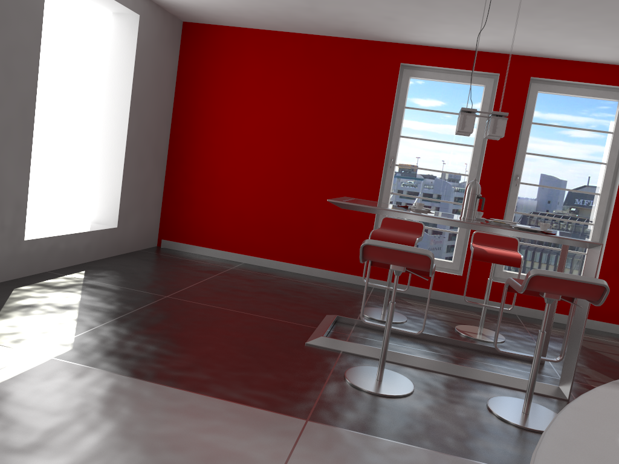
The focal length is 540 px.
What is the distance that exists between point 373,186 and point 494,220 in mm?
2146

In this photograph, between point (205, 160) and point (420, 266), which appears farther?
point (205, 160)

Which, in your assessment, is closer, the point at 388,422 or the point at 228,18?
the point at 388,422

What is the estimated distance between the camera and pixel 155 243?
632 centimetres

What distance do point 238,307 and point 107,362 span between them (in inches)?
59.6

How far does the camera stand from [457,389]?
325 cm

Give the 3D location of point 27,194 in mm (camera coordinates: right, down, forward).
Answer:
(-2182, -288, 4147)

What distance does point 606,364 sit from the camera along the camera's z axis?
4.25 meters

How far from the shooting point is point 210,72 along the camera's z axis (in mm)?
6052

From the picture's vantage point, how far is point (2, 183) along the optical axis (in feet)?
12.7

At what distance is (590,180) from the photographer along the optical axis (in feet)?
17.8

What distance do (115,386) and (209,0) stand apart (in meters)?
3.82

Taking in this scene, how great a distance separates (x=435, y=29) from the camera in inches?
193

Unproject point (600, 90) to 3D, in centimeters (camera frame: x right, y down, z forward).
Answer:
(289, -140, 533)

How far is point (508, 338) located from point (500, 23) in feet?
8.71

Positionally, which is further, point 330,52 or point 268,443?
point 330,52

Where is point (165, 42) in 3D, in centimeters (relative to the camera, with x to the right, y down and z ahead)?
(-155, -204, 578)

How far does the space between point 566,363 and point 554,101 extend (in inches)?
122

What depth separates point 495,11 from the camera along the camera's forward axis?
4.19m

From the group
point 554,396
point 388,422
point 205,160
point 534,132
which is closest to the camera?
point 388,422

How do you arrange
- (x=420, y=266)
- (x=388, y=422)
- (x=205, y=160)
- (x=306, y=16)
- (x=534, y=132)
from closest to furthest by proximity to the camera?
(x=388, y=422) < (x=420, y=266) < (x=306, y=16) < (x=534, y=132) < (x=205, y=160)

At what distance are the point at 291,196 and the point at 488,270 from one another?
226cm

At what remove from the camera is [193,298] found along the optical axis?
4.38 metres
